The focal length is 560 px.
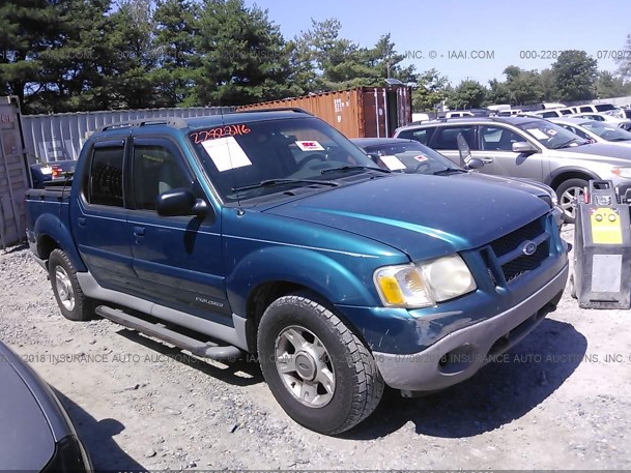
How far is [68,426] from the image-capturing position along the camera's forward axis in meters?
2.18

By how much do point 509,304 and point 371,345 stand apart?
789 millimetres

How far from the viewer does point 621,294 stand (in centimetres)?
488

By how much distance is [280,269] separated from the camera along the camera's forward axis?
317 centimetres

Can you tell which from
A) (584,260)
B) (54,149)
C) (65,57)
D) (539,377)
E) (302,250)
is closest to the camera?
(302,250)

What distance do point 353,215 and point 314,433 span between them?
4.35 feet

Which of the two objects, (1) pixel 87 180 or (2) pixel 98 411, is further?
(1) pixel 87 180

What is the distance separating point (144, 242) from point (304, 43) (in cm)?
6104

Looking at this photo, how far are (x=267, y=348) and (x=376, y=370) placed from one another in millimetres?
747

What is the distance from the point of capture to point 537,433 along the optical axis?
3.22 meters

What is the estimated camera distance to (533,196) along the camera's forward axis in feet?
12.5

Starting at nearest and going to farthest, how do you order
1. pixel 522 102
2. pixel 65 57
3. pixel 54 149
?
pixel 54 149
pixel 65 57
pixel 522 102

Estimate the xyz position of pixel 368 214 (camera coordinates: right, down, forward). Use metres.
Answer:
(0.30, -0.12, 3.19)

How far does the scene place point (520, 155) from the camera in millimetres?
8948

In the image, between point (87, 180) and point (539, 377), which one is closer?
point (539, 377)

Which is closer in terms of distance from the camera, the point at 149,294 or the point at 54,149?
the point at 149,294

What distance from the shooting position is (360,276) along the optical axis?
2865 millimetres

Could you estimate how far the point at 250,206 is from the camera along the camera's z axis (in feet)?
11.6

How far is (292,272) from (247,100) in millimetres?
31942

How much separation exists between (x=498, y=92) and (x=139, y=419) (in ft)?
230

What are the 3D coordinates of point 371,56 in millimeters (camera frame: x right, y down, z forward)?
(5211, -16803, 52405)

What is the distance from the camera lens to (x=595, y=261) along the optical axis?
4.87m

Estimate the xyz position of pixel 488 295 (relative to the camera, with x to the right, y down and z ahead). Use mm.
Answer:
(899, 307, 2930)
